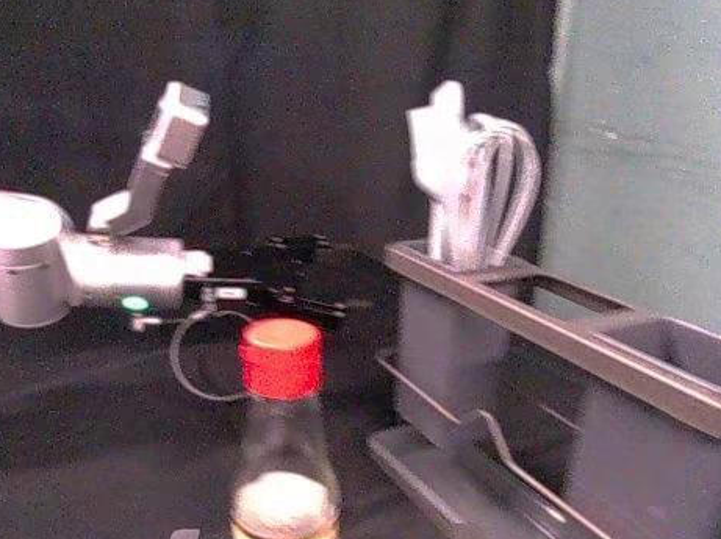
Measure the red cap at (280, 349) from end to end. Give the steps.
Real size ≈ 3.2 cm
Edges: (280, 319), (280, 399)
Size in pixels = 399 - 319 = 80 px
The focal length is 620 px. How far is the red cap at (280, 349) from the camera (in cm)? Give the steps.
Distance from the camera = focal length * real size / size in pixels = 620 * 3.2 / 80 = 24.8 cm
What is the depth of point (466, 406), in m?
0.390
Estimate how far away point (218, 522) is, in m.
0.396
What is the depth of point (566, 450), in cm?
46.7
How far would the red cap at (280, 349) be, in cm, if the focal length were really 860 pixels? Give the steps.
Distance from the camera = focal length * real size / size in pixels = 860 * 3.2 / 80 = 34.4 cm
